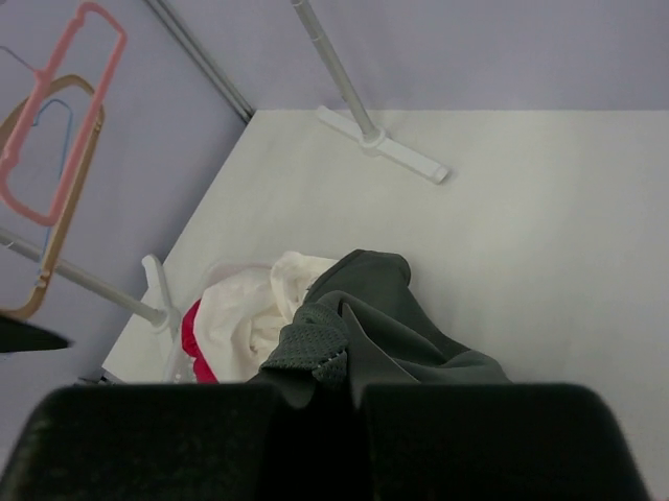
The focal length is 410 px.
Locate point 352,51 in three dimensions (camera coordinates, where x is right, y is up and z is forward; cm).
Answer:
(2.5, 37.0, 74.0)

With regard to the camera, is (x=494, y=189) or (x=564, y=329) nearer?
(x=564, y=329)

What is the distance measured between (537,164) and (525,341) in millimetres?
288

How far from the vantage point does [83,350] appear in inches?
33.26

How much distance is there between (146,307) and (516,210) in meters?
0.666

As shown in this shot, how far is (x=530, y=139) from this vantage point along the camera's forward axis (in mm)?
667

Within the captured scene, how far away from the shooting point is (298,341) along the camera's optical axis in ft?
0.332

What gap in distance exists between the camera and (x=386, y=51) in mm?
708

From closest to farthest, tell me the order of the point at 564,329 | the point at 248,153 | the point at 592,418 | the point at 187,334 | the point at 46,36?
the point at 592,418, the point at 564,329, the point at 187,334, the point at 46,36, the point at 248,153

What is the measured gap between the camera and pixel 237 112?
104.2 cm

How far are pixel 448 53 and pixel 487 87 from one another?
8.9 cm

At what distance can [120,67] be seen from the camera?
2.591 ft

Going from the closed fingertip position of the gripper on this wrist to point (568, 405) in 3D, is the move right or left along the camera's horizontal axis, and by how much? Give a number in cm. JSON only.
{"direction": "right", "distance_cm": 2.0}

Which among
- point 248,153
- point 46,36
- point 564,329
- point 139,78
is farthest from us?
point 248,153

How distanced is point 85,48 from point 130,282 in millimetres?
468

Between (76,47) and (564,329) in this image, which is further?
(76,47)

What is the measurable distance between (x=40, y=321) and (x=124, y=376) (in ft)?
0.610

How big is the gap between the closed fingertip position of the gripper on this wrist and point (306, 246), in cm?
61.5

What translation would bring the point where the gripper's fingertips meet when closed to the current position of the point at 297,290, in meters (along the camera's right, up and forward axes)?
(-0.054, -0.029, 0.405)

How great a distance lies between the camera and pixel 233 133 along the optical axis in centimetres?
105.2

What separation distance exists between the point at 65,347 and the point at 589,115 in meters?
0.741

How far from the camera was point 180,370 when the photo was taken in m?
0.640

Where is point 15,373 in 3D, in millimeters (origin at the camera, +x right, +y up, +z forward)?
(-600, -220, 750)

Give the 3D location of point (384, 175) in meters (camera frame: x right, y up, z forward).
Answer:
(0.084, 0.147, 0.762)

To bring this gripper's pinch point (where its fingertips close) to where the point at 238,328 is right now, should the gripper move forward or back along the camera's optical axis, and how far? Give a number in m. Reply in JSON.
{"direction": "forward", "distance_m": 0.376}

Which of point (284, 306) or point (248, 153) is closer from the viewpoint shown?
point (284, 306)

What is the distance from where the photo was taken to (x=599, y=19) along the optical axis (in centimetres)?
52.1
